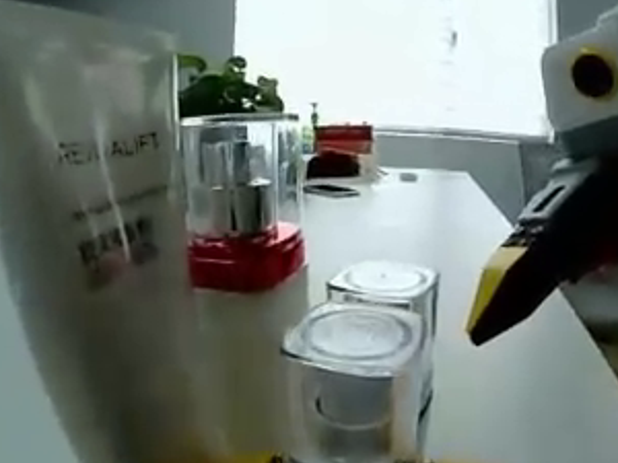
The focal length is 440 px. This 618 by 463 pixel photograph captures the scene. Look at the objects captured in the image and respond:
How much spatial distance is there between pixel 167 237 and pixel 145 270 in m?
0.012

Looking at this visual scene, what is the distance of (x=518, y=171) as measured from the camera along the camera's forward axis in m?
2.176

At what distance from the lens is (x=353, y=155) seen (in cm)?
145.5

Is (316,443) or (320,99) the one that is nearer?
(316,443)

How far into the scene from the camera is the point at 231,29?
92.26 inches

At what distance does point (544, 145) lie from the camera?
1501mm

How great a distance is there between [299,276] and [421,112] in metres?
2.321

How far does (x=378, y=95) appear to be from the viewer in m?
2.307

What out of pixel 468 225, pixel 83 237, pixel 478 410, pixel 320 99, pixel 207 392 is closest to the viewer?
pixel 83 237

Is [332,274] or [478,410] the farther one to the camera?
[332,274]

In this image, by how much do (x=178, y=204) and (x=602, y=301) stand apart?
5.348ft

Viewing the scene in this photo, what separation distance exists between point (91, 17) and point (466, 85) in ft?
7.885

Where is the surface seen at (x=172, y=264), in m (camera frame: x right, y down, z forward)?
(-0.032, 0.007, 0.098)

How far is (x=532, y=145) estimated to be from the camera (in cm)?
148.5

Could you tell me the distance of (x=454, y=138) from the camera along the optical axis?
222.9 cm

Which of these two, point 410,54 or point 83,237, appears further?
point 410,54

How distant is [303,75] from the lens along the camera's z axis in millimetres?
2373

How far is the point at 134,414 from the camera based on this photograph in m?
0.081

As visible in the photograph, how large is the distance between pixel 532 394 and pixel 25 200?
29.2 centimetres

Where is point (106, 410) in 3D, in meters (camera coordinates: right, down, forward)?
(-0.041, 0.034, 0.075)

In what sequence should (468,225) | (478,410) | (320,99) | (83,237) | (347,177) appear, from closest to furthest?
(83,237)
(478,410)
(468,225)
(347,177)
(320,99)

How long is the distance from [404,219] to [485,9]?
190.8 centimetres

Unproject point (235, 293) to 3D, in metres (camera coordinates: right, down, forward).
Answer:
(-0.020, 0.017, 0.118)
